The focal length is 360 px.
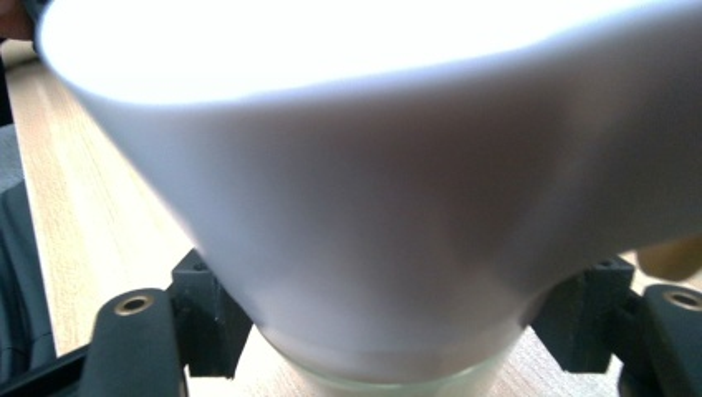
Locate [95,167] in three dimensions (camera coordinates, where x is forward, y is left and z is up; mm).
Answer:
(276, 197, 23)

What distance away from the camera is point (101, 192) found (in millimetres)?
255

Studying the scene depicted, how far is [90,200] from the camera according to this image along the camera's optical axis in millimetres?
250

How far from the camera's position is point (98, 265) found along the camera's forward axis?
0.214 meters

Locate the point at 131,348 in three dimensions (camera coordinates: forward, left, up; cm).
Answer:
(5.5, 3.4, -2.3)

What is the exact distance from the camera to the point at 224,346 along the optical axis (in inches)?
2.88

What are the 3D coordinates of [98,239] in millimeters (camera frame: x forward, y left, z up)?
(226, 159, -26)

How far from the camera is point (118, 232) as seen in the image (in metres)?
0.228

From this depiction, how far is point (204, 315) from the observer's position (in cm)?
7.2

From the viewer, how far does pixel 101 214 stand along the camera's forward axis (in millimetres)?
240

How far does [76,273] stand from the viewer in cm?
21.0

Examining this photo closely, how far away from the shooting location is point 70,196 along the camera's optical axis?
0.255 meters
